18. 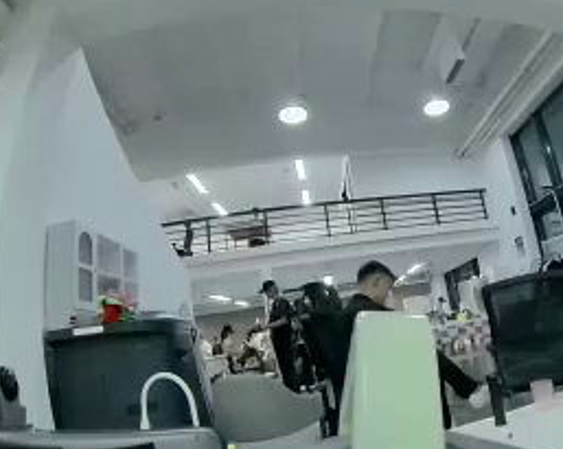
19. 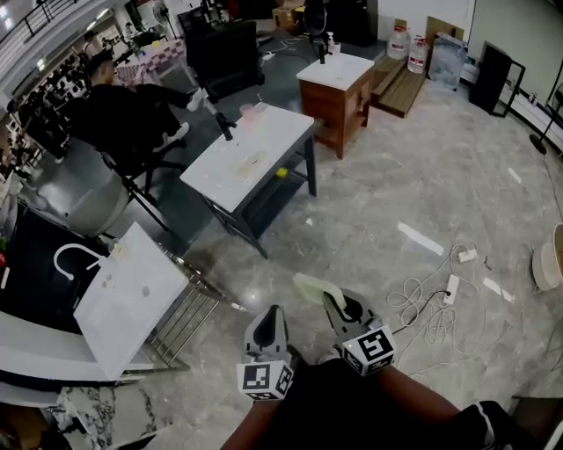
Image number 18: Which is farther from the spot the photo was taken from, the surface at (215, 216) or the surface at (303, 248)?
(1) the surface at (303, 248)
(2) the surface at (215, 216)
2
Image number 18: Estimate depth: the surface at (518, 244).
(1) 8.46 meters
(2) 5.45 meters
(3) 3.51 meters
2
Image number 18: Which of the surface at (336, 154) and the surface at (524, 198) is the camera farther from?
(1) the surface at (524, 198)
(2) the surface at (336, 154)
2
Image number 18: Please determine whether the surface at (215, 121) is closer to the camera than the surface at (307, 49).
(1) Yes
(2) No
2
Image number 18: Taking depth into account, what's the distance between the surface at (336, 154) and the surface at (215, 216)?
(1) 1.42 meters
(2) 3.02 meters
2
